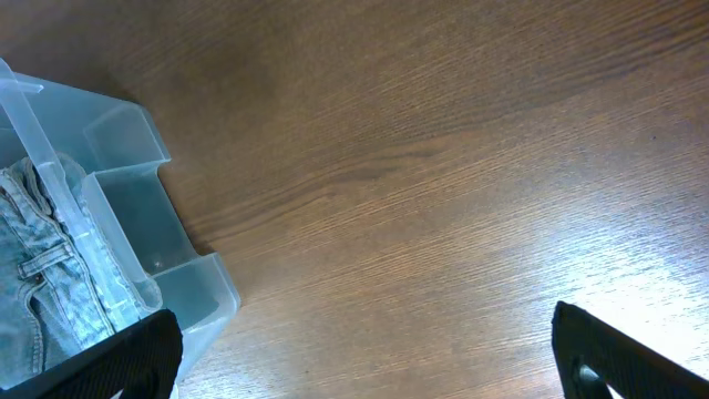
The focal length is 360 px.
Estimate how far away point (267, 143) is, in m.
0.34
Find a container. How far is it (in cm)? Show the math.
Position in the image: (64, 120)
Edge pixels: (24, 75), (222, 328)
Apparent size = sqrt((222 - 24)**2 + (328 - 75)**2) = 321 px
True size ~ 25.8 cm
Depth = focal length * true size / apparent size = 360 * 25.8 / 321 = 28.9 cm
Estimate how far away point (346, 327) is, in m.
0.35
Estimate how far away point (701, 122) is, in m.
0.27
